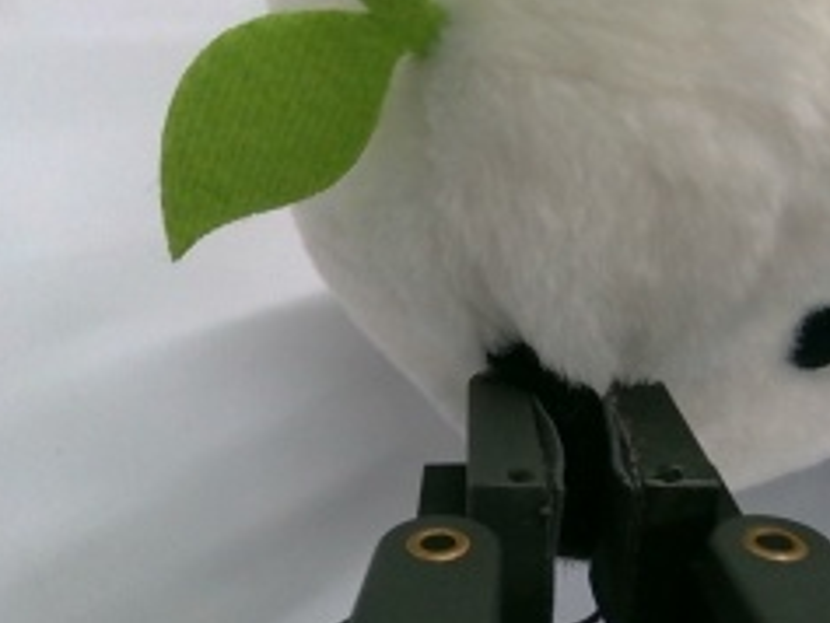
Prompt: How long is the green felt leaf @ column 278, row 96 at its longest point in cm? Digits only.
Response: 3.3

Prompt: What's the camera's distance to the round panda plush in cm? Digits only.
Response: 10.2

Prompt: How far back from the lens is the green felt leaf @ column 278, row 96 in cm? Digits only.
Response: 9.2

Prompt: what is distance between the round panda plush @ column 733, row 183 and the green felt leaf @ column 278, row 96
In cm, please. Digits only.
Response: 6.0

